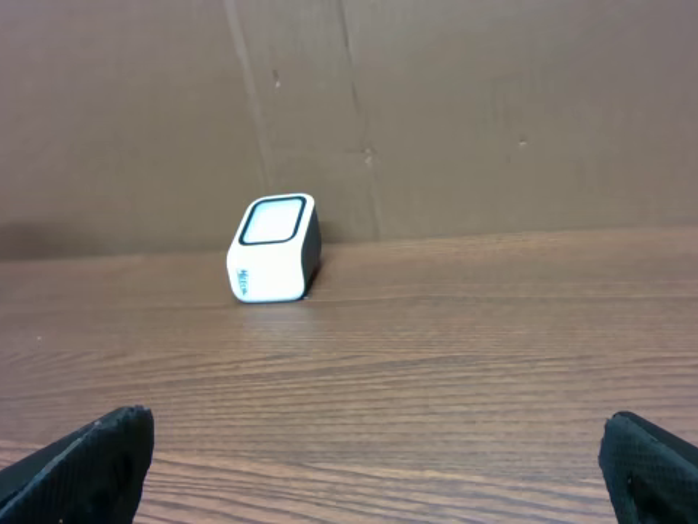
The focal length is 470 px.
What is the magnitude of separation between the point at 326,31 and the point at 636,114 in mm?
363

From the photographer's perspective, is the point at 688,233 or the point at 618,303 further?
the point at 688,233

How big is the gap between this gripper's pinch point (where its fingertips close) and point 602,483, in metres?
0.245

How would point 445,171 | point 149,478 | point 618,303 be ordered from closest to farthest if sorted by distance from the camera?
point 149,478 < point 618,303 < point 445,171

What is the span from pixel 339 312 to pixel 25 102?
1.979 feet

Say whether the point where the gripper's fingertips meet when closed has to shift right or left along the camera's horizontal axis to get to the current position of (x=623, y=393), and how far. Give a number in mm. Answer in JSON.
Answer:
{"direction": "right", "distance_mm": 191}

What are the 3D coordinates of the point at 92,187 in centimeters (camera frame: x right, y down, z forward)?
(-40.3, -11.8, 76.6)

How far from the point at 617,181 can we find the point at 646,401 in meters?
0.310

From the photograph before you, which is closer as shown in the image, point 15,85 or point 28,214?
point 15,85

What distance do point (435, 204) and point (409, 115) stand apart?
11.7cm

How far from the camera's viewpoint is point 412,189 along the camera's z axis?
60.9cm

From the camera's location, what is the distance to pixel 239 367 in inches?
17.48

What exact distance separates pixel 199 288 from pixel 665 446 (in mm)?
591

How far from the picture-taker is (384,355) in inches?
16.45

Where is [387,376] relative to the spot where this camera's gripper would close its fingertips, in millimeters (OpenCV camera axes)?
(27, 61, 298)

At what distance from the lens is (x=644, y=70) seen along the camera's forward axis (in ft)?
1.561

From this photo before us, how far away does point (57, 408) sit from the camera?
17.32 inches

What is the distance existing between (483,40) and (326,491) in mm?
472

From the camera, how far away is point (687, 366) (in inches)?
13.18

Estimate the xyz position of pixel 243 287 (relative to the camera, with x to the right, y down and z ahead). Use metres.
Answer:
(-0.117, 0.028, 0.540)

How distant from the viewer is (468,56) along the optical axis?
0.521 m

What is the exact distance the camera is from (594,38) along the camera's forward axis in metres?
0.478

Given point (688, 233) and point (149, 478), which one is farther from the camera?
point (688, 233)

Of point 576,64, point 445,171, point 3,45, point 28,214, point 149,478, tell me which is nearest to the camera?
point 149,478

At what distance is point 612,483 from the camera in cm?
8.8

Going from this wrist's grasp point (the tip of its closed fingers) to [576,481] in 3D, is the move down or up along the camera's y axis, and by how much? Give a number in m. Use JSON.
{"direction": "down", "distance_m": 0.097}

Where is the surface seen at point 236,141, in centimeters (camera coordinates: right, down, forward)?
(-15.2, -16.4, 65.3)
